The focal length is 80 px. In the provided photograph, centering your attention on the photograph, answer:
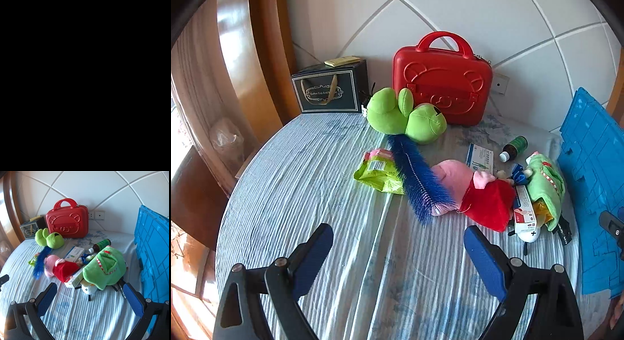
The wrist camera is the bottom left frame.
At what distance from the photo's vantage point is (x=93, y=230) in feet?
2.079

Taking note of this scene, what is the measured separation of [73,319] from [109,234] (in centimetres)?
58.0

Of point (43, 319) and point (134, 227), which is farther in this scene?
point (134, 227)

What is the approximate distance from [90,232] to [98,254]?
355 millimetres

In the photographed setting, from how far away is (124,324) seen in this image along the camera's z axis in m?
0.184

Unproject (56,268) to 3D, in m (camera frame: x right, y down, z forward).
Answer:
(-0.114, 0.052, 0.300)

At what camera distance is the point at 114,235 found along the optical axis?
56.8 centimetres

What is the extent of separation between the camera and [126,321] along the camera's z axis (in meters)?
0.189

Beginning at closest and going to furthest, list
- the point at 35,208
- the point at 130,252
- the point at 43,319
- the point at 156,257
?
the point at 156,257 → the point at 43,319 → the point at 130,252 → the point at 35,208

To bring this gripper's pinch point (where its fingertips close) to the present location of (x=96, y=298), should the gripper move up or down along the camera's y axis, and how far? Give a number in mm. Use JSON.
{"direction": "down", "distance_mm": 125}

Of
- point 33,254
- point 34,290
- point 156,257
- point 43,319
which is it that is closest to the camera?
point 156,257

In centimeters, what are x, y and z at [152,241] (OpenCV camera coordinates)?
(22.3, -5.0, 19.2)

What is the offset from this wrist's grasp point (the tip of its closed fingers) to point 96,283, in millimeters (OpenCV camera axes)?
(25, 43, 105)

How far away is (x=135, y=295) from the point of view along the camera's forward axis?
2.64 inches

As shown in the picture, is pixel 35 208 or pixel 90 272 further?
pixel 35 208

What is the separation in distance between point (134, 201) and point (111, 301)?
642 millimetres

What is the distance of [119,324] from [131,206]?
69.5 centimetres

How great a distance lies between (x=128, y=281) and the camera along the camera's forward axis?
1.012 ft

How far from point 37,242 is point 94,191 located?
1.697 feet

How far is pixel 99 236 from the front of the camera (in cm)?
56.2

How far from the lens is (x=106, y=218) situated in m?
0.553

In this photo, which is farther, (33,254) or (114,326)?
(33,254)

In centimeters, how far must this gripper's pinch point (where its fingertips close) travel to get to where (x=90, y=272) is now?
11.1

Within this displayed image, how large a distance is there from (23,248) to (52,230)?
1.173 ft

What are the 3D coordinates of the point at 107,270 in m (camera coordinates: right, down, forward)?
(0.075, 0.049, 0.255)

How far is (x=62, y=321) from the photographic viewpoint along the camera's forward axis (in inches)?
8.64

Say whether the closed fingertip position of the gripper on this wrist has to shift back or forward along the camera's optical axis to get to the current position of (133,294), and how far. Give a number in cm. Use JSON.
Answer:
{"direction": "back", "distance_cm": 5.6}
